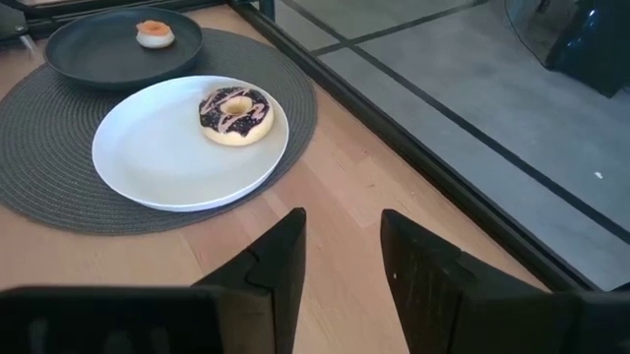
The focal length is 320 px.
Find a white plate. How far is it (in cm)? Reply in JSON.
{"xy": [162, 165], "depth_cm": 32.4}
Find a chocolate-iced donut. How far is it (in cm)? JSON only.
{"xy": [234, 108], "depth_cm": 35.4}
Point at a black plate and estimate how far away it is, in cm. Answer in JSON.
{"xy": [94, 53], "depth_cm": 43.6}
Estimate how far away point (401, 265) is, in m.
0.09
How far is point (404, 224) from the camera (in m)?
0.09
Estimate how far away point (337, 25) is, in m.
2.51
